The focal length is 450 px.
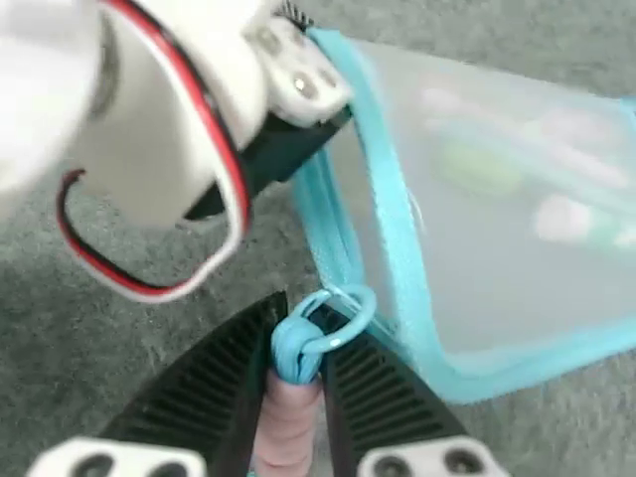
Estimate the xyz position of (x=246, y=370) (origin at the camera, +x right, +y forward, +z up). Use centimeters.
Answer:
(-1.8, 10.2, -3.0)

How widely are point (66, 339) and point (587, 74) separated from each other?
1.079ft

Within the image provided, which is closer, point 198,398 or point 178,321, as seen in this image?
point 198,398

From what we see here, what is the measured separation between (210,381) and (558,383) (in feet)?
0.739

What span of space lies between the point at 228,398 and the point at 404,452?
3.7cm

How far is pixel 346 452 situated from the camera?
0.279 ft

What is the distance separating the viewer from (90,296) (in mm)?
213

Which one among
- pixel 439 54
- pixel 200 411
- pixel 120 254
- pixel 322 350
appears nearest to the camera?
pixel 200 411

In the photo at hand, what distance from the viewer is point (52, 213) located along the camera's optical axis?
0.213 m

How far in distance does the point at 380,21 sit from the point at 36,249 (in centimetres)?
21.5

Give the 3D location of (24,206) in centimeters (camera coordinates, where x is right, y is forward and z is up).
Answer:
(-14.3, 21.1, 1.5)

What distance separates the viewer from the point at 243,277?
22.6 centimetres

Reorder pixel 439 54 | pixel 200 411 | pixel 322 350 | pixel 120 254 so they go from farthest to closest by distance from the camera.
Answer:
pixel 439 54
pixel 120 254
pixel 322 350
pixel 200 411

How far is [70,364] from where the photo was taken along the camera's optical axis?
0.684 feet

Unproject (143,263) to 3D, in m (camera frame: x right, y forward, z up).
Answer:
(-0.089, 0.218, -0.012)

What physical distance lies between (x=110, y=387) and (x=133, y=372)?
0.012 meters

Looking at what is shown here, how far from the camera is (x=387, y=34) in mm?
256

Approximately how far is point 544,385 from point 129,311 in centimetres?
22.3

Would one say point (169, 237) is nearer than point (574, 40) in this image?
Yes

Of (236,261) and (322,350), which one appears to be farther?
(236,261)

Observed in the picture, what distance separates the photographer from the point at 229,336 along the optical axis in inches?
4.46

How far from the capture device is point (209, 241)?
224 mm

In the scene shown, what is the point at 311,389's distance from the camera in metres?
0.115
